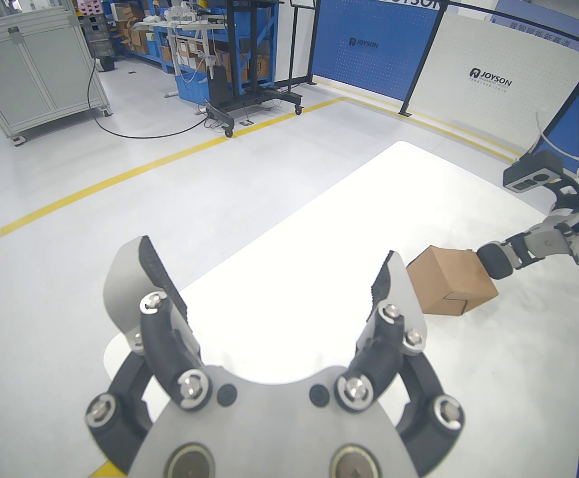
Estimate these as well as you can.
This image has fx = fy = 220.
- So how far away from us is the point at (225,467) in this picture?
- 46 millimeters
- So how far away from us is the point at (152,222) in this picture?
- 1237 millimeters
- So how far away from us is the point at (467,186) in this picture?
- 616 millimeters
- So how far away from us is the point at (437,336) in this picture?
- 328 millimeters
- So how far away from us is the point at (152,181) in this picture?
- 1479 millimeters
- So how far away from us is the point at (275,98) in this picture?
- 2317 millimeters
